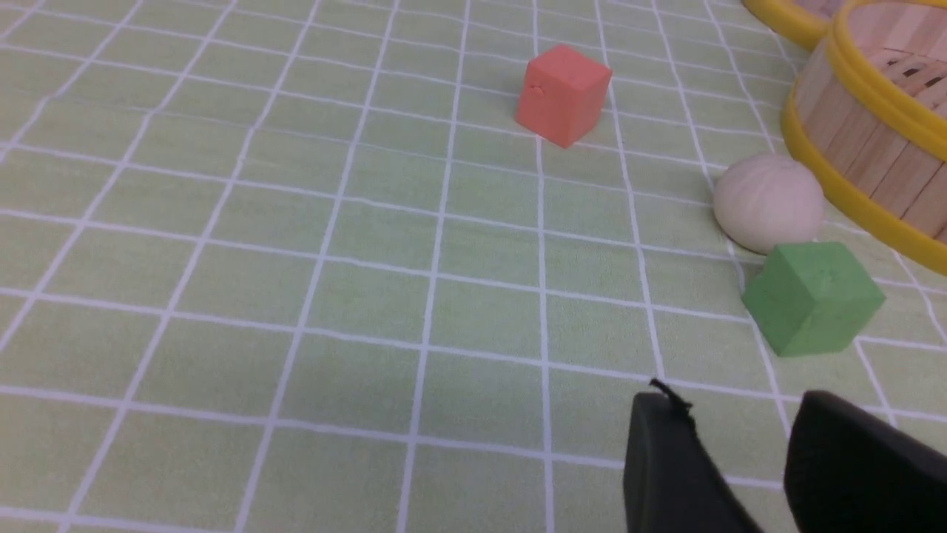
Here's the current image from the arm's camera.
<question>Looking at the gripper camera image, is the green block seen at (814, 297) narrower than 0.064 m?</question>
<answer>Yes</answer>
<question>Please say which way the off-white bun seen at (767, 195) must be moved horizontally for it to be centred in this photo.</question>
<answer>left</answer>
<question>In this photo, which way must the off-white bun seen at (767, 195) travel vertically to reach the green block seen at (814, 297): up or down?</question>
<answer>down</answer>
